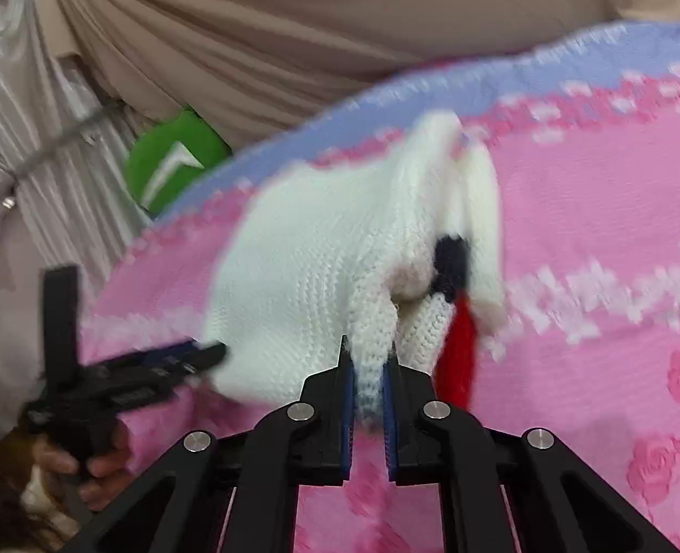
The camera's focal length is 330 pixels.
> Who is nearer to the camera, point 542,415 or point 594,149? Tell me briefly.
point 542,415
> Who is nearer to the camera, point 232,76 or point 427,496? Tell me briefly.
point 427,496
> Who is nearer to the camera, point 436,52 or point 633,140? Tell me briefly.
point 633,140
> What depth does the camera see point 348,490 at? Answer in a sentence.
The depth is 16.5 cm.
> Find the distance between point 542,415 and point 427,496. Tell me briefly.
About 7.2 cm apart.
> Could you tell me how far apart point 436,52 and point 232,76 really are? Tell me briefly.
45.1 cm or so.
